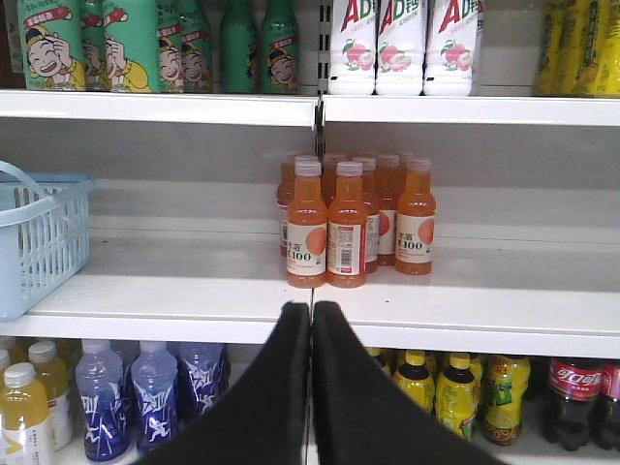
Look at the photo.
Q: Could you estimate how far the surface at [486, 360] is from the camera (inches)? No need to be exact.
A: 33 inches.
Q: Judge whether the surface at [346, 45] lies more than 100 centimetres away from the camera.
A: No.
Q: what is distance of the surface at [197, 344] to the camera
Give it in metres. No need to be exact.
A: 0.82 metres.
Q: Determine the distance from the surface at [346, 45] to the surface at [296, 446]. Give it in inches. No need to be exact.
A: 24 inches.
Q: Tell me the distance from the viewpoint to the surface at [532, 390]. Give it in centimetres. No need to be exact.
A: 87 centimetres.
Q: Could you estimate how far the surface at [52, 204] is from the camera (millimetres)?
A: 663 millimetres.
